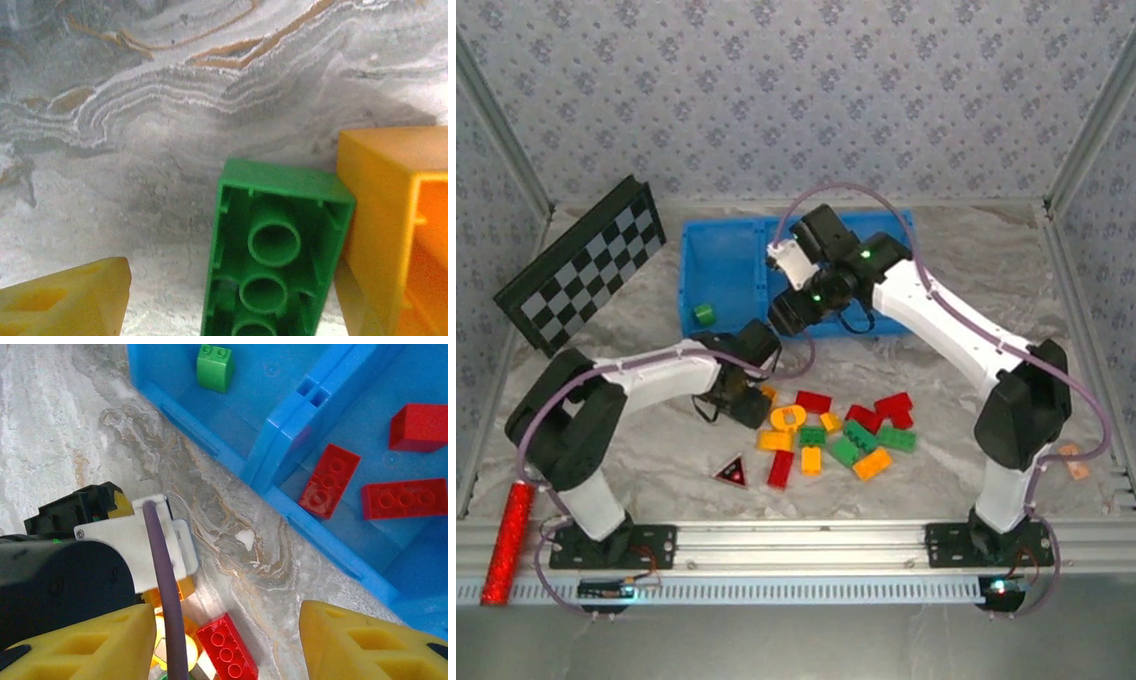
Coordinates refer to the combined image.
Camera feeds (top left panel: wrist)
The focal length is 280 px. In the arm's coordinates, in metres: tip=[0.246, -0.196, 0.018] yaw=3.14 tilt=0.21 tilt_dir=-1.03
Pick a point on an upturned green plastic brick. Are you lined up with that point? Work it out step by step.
Upturned green plastic brick: pixel (276, 260)
Where the gripper would land: (231, 271)
Offset right in the image ~ 0.014 m
Offset up in the image ~ 0.017 m
Image right, in the arm's axes = (cos(yaw), sin(yaw)) = (cos(3.14), sin(3.14)) = (-1.000, 0.002)
Image up, in the arm's axes = (-sin(yaw), cos(yaw)) = (-0.002, -1.000)
Move = offset right * image right + offset up * image up = 0.014 * (-1.000, 0.002) + 0.017 * (-0.002, -1.000) = (-0.014, -0.017) m
Target = tip + move = (0.246, -0.196) + (-0.014, -0.017) = (0.232, -0.213) m
Length of the move = sqrt((-0.014)**2 + (-0.017)**2) = 0.022 m
Lined up (within 0.02 m)? 0.022 >= 0.02, so no
